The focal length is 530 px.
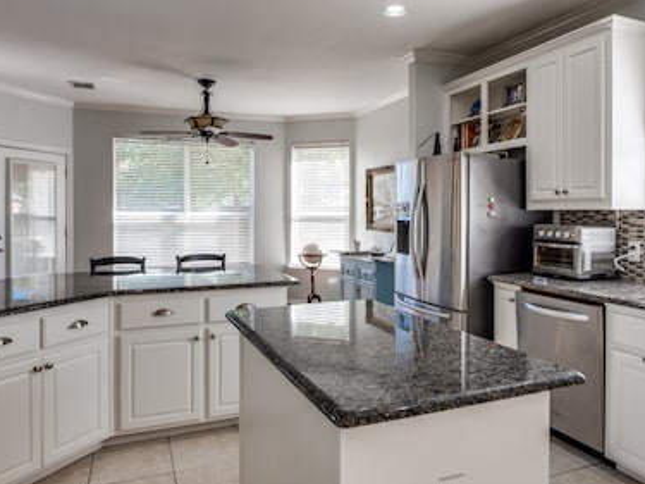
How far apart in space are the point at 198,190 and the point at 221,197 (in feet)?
0.95

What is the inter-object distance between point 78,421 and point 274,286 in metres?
1.27

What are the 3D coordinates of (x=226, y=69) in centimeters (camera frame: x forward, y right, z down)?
(469, -85, -153)

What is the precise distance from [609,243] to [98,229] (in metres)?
5.45

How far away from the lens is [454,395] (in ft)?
3.98

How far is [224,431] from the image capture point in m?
3.35

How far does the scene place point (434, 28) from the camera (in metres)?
3.59

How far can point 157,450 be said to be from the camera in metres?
3.13

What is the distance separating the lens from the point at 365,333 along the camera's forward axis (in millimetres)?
1783

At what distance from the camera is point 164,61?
4.44 metres

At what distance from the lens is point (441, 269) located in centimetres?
353

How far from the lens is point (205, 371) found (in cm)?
321

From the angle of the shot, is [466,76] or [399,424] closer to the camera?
[399,424]

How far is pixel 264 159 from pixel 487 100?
362cm

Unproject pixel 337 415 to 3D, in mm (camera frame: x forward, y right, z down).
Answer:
(1129, 35, 370)

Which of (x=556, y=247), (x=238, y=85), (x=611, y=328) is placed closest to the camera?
(x=611, y=328)

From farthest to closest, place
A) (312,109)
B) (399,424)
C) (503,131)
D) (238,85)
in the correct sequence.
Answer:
(312,109)
(238,85)
(503,131)
(399,424)

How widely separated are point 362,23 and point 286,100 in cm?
251

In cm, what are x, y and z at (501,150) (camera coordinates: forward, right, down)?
(389, 135, -69)

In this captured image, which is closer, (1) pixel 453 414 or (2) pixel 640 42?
(1) pixel 453 414

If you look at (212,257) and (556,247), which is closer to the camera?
(556,247)

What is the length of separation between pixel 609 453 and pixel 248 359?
1.99 m

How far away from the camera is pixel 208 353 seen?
10.5 ft
